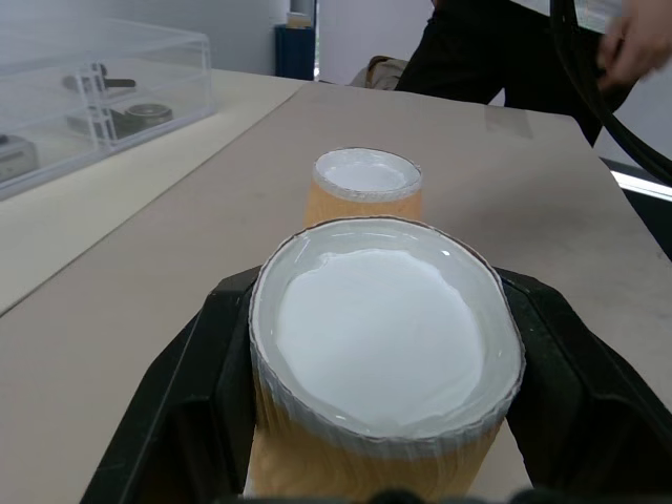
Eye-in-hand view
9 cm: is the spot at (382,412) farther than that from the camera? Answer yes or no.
no
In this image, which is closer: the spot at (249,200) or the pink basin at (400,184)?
not in this picture
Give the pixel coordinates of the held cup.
(366,188)
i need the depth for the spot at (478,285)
approximately 7.9 cm
